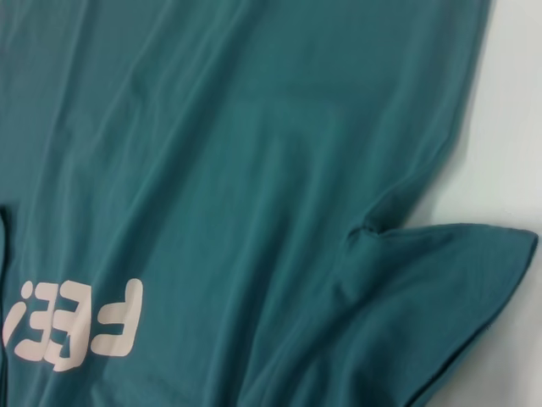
[request] From this vantage point, how far off is point (400, 21) in cm?
[reply] 26 cm
[request] Range to point (63, 224) in cm?
[reply] 38 cm
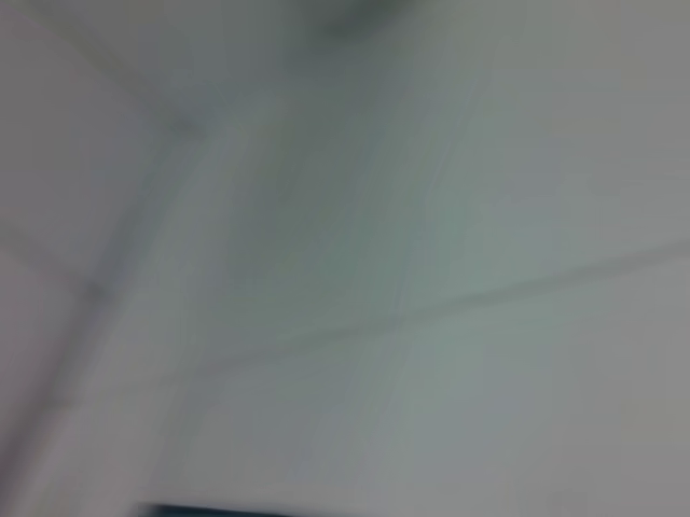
[request] From this vantage point, how far off is point (146, 165) in cm?
[reply] 105 cm
[request] Range to point (479, 446) in cm?
[reply] 36 cm
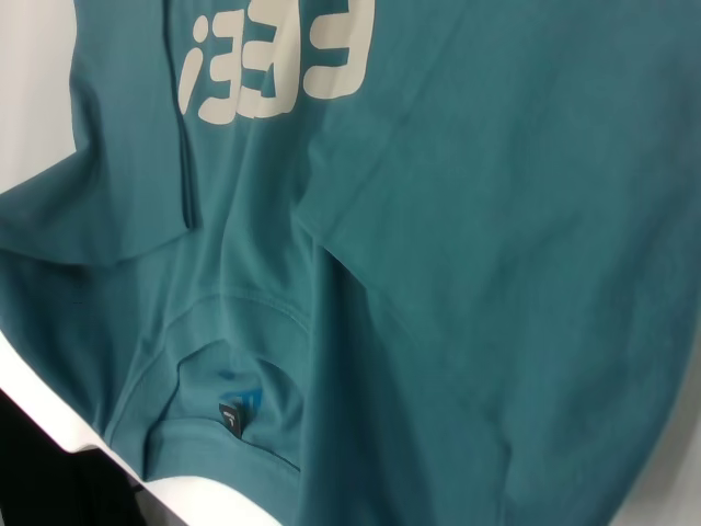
[request] From this vantage point, how far off is point (160, 398) in cm?
[reply] 39 cm
[request] Range to point (483, 184) in cm?
[reply] 23 cm
